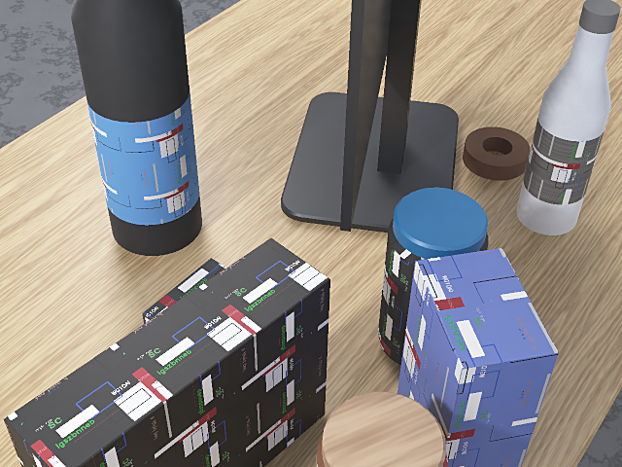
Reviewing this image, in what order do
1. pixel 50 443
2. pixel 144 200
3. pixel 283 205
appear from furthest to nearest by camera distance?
pixel 283 205, pixel 144 200, pixel 50 443

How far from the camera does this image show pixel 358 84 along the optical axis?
569 millimetres

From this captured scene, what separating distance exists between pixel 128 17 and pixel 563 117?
0.380 meters

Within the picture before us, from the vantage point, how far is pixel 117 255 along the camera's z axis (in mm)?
830

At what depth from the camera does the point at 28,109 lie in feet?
7.428

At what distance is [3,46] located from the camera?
8.156 feet

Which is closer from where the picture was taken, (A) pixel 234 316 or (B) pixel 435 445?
(B) pixel 435 445

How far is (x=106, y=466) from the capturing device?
0.505 meters

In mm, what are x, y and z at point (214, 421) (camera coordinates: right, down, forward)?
(-63, 123, 573)

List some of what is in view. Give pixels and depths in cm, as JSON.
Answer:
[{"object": "monitor", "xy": [384, 166], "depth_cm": 90.6}, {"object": "box", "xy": [476, 356], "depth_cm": 54.7}]

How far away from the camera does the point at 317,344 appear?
62.9 centimetres

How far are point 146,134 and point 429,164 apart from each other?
322mm

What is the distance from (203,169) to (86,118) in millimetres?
167

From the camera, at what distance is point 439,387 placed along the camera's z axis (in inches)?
23.34

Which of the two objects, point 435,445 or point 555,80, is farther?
point 555,80

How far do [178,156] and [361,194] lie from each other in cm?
20.6

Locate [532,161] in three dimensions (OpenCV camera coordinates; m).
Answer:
(0.208, -0.068, 0.826)

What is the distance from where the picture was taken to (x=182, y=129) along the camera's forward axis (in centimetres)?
75.6
